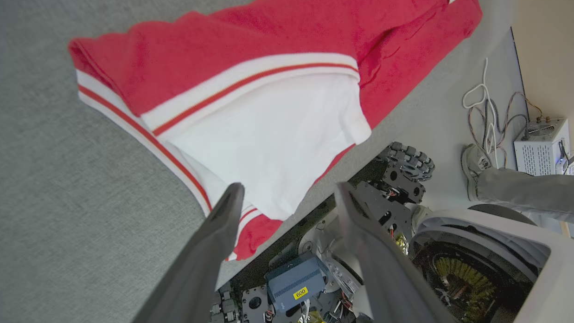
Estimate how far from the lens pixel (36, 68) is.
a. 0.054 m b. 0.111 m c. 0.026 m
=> b
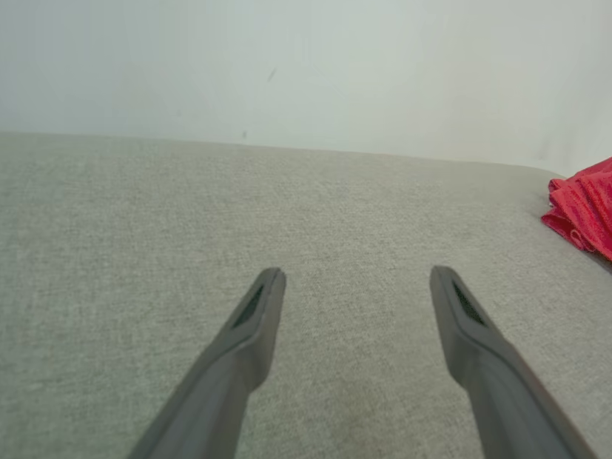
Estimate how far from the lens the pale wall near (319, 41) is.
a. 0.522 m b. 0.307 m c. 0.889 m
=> a
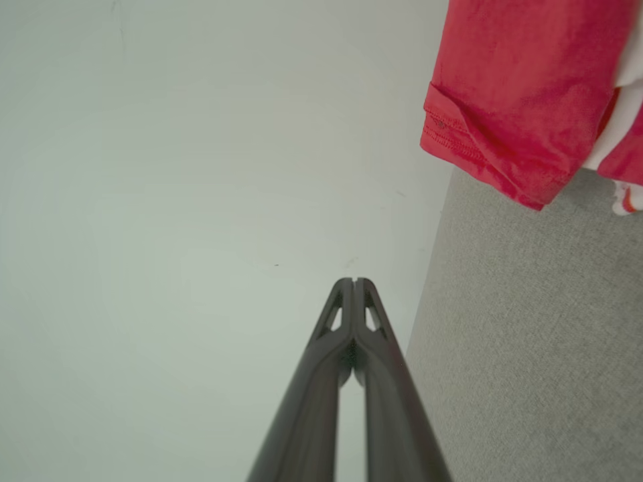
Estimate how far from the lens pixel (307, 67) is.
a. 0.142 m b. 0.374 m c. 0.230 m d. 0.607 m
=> b
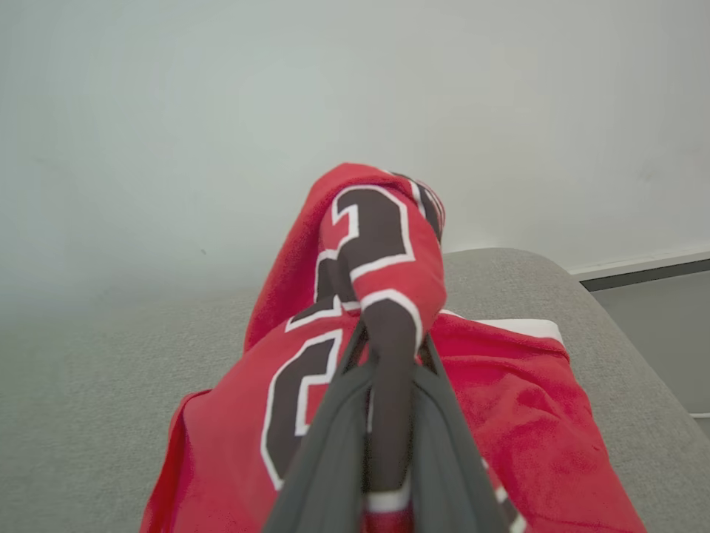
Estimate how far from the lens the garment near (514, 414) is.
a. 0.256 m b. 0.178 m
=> b
